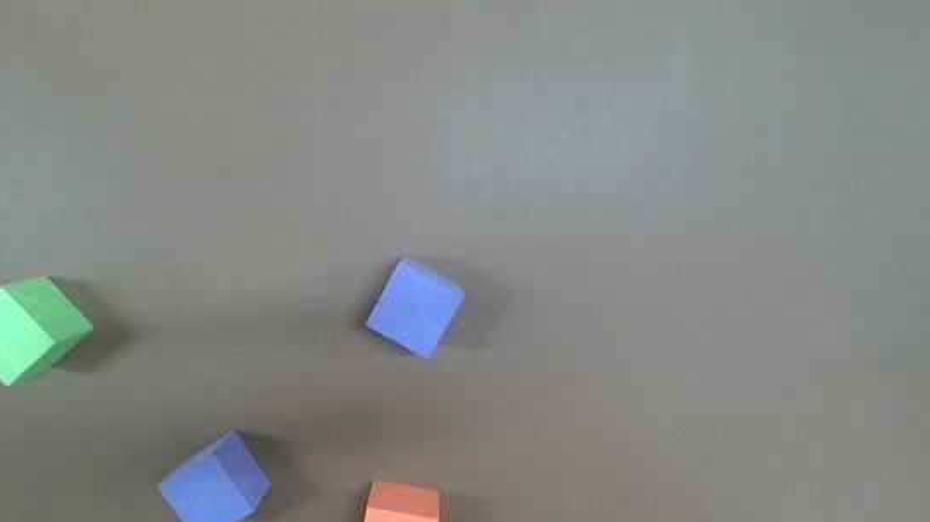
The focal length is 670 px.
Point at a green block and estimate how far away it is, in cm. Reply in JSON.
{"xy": [26, 326], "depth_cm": 52.7}
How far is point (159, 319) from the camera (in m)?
0.589
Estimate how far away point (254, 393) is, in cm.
60.2
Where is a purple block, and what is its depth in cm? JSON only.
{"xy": [221, 483], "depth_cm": 54.6}
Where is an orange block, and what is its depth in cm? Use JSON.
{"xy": [405, 512], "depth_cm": 56.9}
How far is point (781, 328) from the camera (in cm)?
58.1
